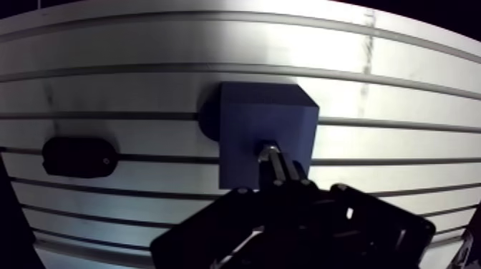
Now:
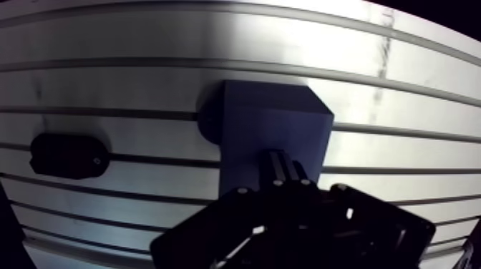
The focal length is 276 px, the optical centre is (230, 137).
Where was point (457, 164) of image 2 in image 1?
[449, 154]
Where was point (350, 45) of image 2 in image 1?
[335, 45]
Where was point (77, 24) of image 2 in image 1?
[85, 35]
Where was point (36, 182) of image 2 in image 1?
[47, 184]
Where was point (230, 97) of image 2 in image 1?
[225, 96]
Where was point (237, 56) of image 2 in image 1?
[230, 59]
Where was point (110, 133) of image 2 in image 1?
[118, 135]
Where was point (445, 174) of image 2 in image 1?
[438, 164]
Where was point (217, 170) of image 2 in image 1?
[217, 166]
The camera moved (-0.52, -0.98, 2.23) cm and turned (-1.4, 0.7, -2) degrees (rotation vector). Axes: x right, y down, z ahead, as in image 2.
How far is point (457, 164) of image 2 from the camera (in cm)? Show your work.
In image 1: (449, 154)
Lens distortion: too large to triangulate
Estimated depth ≈ 27.6 cm
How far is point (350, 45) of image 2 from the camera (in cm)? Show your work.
In image 1: (335, 45)
Lens distortion: too large to triangulate
Estimated depth ≈ 21.8 cm
